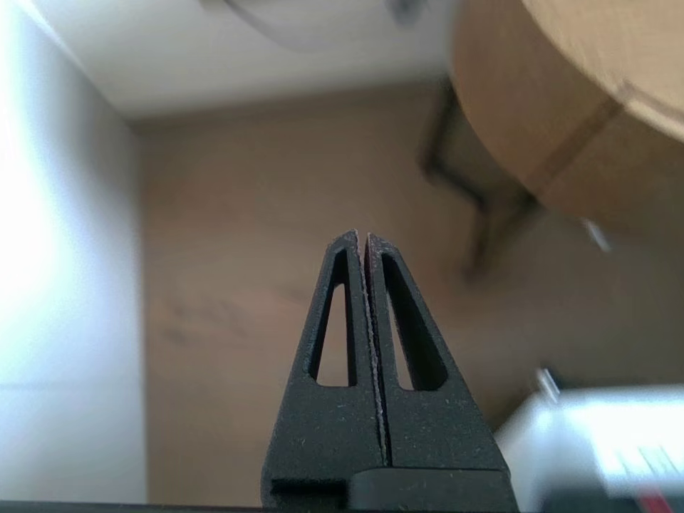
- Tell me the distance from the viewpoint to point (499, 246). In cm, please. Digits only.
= 92.5
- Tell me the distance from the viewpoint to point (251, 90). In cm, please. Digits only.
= 90.7
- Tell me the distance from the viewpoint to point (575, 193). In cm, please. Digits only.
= 42.5
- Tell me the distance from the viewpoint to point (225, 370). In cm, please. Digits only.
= 86.6
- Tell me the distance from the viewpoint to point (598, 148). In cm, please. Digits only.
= 36.1
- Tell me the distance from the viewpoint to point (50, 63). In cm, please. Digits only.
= 67.5
